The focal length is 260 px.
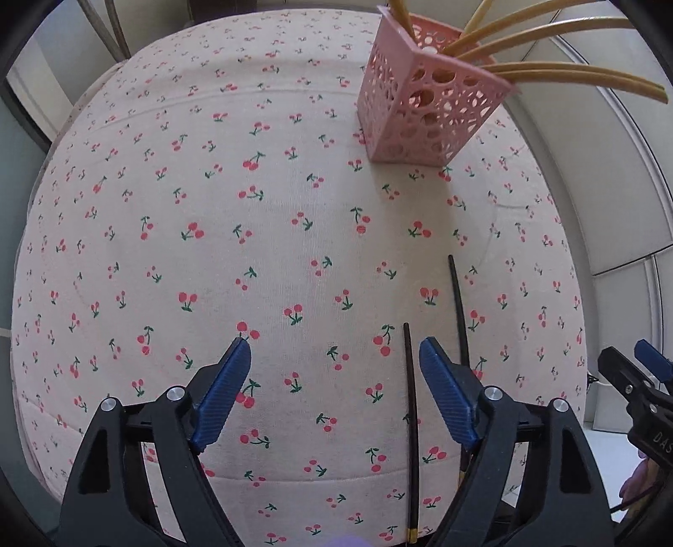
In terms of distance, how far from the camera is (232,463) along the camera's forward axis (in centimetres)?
11.8

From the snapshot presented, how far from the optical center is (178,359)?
0.425 ft

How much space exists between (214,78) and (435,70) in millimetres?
218

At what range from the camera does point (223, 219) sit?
154 millimetres

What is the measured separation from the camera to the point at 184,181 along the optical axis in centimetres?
15.7

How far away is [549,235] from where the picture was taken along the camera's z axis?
0.193 meters

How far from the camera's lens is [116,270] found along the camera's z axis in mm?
135

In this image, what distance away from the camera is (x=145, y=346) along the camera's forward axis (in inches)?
5.00

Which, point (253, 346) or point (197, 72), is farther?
point (197, 72)

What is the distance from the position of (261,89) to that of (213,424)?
25.2cm

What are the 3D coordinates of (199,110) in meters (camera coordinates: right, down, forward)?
(-0.123, -0.148, 0.175)

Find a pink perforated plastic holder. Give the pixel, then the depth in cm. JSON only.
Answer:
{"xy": [414, 112], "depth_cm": 12.7}

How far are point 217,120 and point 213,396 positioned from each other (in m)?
0.206

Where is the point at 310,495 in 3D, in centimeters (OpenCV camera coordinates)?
(-1.6, 13.9, 11.9)

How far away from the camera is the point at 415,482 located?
0.125 metres

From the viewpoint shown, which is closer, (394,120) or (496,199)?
(394,120)

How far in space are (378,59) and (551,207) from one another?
9.13 inches
